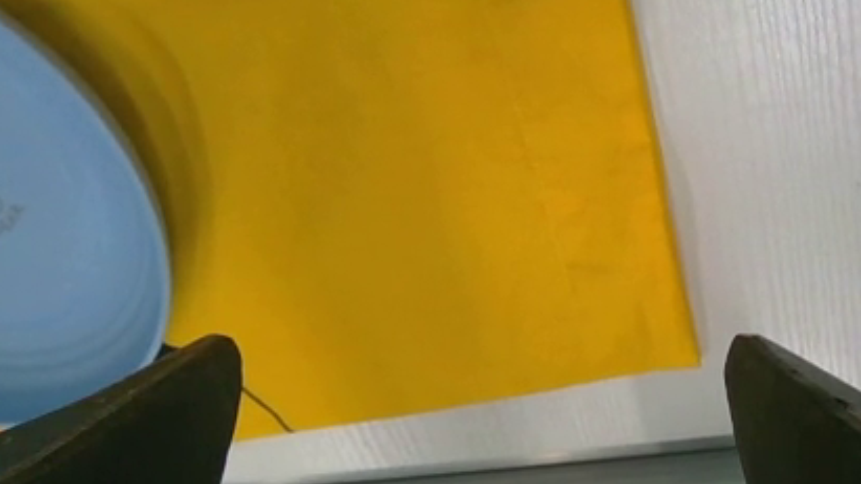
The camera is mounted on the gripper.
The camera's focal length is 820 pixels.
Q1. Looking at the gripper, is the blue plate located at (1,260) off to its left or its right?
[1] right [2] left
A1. [2] left

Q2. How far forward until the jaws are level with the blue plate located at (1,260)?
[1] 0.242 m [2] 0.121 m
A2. [2] 0.121 m

